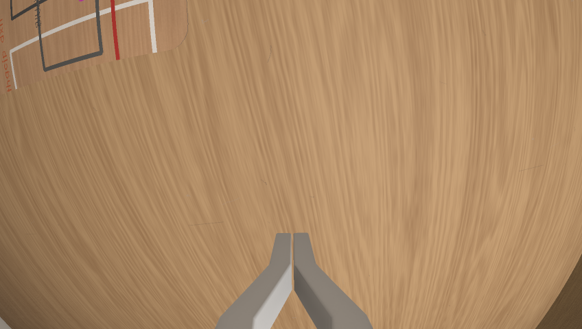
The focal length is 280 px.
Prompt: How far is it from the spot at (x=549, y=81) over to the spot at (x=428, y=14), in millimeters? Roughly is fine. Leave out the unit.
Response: 91

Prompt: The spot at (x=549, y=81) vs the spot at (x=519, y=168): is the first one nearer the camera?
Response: yes

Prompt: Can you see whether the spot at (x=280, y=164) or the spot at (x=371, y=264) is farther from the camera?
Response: spot at (x=371, y=264)

